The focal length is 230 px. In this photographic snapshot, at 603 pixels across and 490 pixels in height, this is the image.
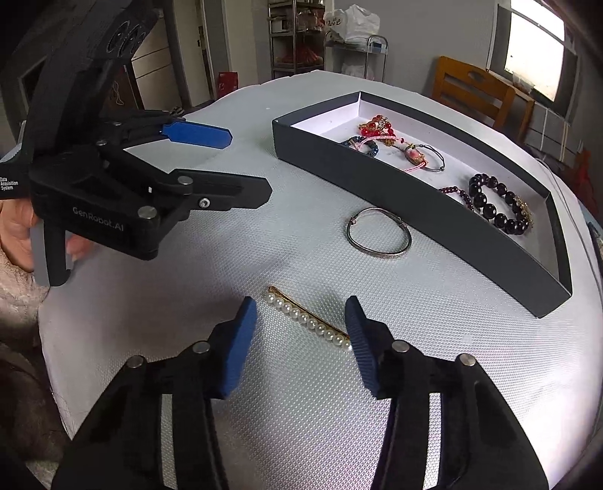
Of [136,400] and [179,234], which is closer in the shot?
[136,400]

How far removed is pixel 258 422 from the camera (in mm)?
89

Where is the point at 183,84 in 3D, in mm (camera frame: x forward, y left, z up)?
(2285, 1561, 2199)

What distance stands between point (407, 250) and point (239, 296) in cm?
11.5

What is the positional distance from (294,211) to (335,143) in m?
0.061

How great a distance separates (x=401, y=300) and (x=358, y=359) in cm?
5.8

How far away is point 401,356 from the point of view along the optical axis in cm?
6.8

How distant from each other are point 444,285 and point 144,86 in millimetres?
3467

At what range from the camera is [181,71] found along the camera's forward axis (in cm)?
210.4

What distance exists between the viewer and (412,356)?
0.067m

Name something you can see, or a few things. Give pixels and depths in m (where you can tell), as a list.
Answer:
- table (264,433): 0.086 m
- black tray (413,210): 0.152 m
- pearl hair clip (309,320): 0.121 m
- metal bangle (378,237)

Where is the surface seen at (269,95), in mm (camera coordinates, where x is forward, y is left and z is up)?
(367, 56, 284)

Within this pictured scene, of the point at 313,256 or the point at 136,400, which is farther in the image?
the point at 313,256

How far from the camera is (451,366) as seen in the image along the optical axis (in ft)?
0.209

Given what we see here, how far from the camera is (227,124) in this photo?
290mm

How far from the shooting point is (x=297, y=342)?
0.116 m

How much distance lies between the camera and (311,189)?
190 mm
